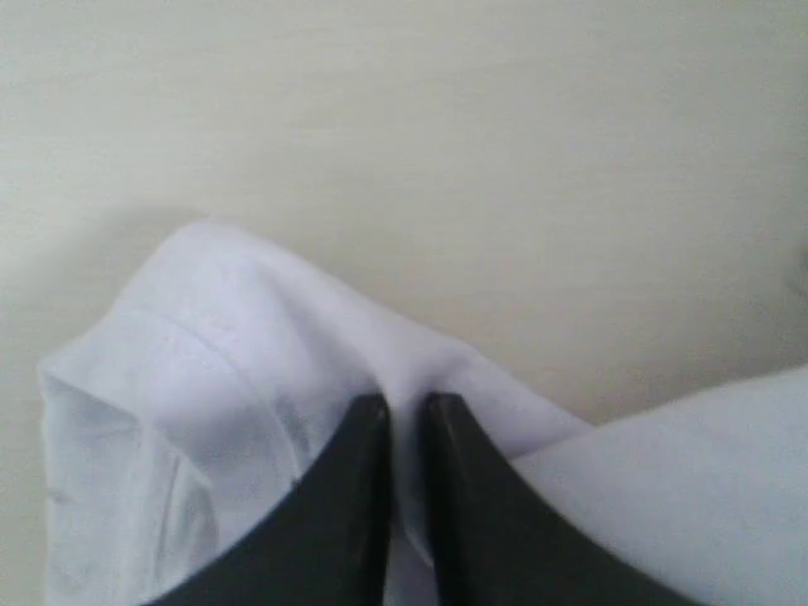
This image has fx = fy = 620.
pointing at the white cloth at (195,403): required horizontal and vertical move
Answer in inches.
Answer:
1.6 inches left; 0.2 inches up
